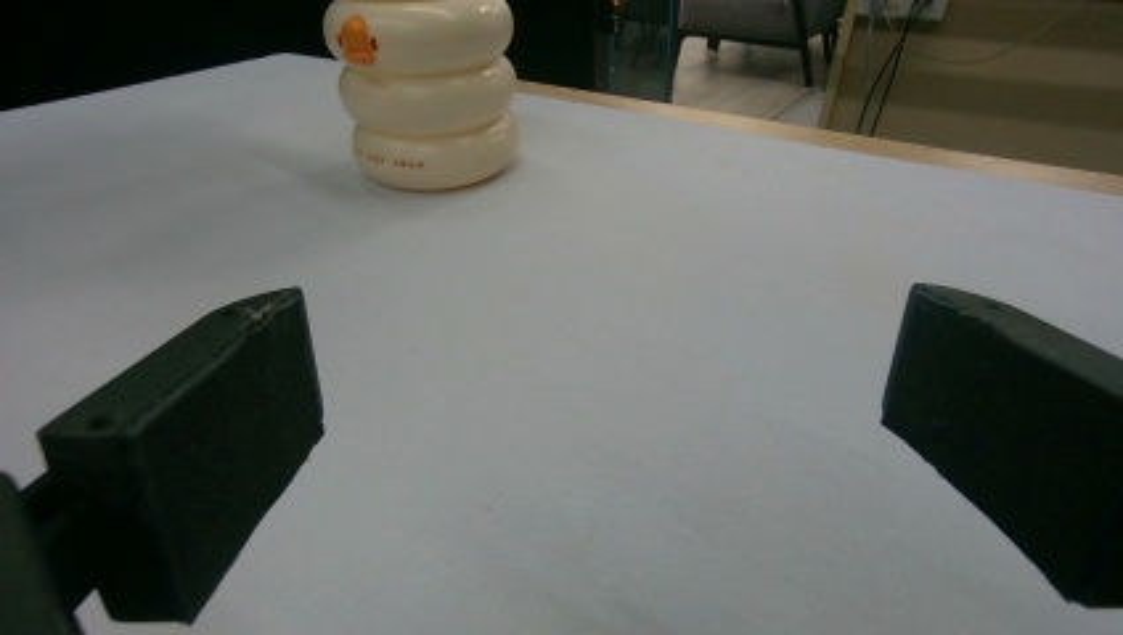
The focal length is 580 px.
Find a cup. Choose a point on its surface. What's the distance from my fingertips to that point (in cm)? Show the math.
Where the fingertips would meet: pixel (606, 350), depth ≈ 11.2 cm
Cup: pixel (427, 91), depth ≈ 30.4 cm
Forward = object depth - fingertip depth = 30.4 - 11.2 = 19.2 cm
Right of the fingertips ≈ -7.9 cm
Down from the fingertips ≈ -12.6 cm
Straight-line distance = sqrt(forward^2 + right^2 + down^2) = sqrt(19.2^2 + (-7.9)^2 + (-12.6)^2) = 24.3 cm
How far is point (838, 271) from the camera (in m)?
0.263
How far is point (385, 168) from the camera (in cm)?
33.1
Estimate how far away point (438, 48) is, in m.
0.293
